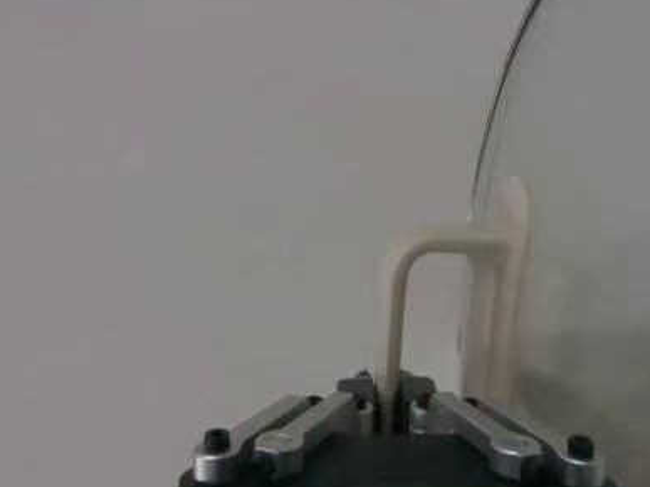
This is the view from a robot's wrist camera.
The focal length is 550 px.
Input: the depth at point (264, 131)? No need to be exact.
Output: ~0.55 m
Input: Estimate the distance between the camera and point (120, 449). No need to be exact.
Output: ~0.68 m
Input: 0.35 m — is point (435, 323) closer than that to the camera? (Y/N)
Output: N
